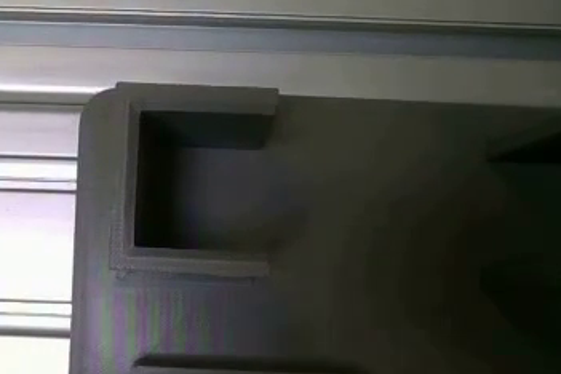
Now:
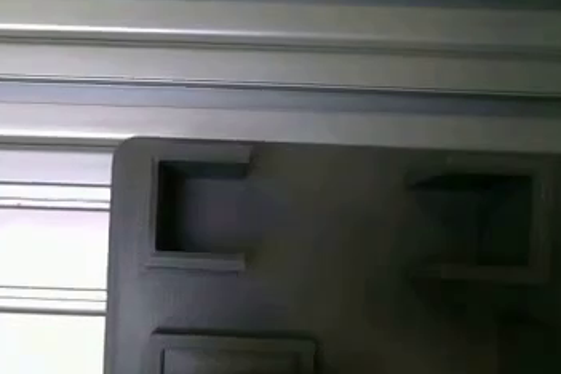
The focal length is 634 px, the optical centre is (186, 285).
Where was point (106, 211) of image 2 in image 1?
[71, 194]
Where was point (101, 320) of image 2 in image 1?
[65, 343]
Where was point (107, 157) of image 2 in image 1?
[73, 119]
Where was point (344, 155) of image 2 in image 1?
[402, 116]
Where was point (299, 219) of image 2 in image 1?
[340, 205]
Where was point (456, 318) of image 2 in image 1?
[557, 343]
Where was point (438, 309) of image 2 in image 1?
[532, 330]
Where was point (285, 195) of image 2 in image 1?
[320, 171]
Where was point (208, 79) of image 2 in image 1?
[213, 11]
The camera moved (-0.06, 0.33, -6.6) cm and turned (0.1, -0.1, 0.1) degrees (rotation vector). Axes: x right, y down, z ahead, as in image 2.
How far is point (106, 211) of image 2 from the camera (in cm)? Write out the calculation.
Same point in image 1: (71, 194)
Lens distortion: small
With the camera's turn undone = (71, 194) rotated by (-0.1, 0.1, -0.1) degrees = (72, 195)
Disparity in x = 72 - 106 = -34 px
Pixels from centre = 72 - 186 = -114 px
Depth = (focal length * move right - pixels from centre * move ahead) / disparity = (634 * (-0.06) - (-114) * (-6.6)) / (-34) = (-38.04 - 752.4) / (-34) = -790.44 / (-34) = 23.2 cm
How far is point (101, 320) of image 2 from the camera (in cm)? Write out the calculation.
Same point in image 1: (65, 343)
Lens distortion: small
With the camera's turn undone = (65, 343) rotated by (-0.1, 0.1, -0.1) degrees = (66, 344)
Disparity in x = 66 - 101 = -35 px
Pixels from centre = 66 - 186 = -120 px
Depth = (focal length * move right - pixels from centre * move ahead) / disparity = (634 * (-0.06) - (-120) * (-6.6)) / (-35) = (-38.04 - 792) / (-35) = -830.04 / (-35) = 23.7 cm
